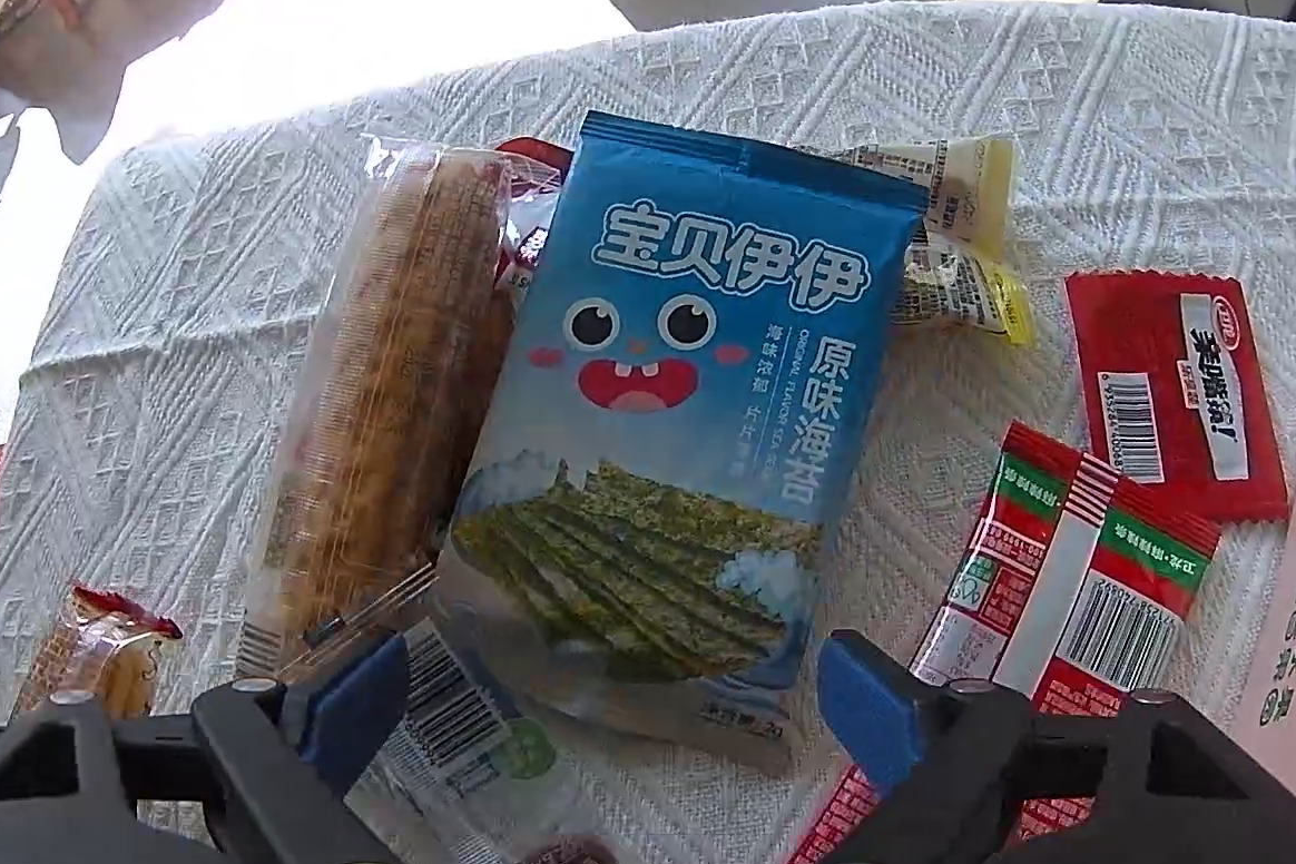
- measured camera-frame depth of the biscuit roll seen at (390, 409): 20.0cm
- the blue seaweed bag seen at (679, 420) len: 15.0cm
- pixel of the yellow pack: (953, 253)
